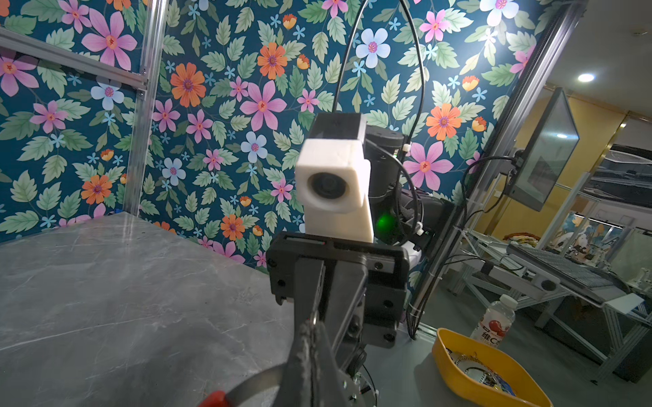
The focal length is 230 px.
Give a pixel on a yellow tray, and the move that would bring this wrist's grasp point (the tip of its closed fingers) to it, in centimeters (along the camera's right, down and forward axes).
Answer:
(459,370), offset (34.1, 30.6, 43.3)

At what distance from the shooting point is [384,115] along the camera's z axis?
634 mm

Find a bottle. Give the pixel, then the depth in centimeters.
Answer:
(494,323), 68.6 centimeters

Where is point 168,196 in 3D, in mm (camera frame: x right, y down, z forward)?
(-500, -32, 795)

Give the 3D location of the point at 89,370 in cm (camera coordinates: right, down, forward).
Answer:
(-34.5, 23.9, 35.1)

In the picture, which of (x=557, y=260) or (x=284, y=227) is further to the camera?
(x=284, y=227)

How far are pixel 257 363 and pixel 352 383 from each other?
18.73 inches

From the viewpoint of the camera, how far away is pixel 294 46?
634 millimetres

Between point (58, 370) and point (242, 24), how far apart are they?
2.602 ft

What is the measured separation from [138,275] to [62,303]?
13.1 centimetres

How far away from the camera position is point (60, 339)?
0.37 m

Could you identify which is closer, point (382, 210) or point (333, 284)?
point (333, 284)

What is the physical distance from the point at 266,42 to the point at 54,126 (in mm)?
555

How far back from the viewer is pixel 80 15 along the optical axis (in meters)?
0.52

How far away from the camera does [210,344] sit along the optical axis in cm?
45.7

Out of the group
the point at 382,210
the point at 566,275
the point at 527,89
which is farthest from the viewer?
the point at 527,89

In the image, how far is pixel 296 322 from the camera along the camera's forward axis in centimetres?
12.7

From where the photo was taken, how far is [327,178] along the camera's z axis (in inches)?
4.69

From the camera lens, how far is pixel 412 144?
639mm
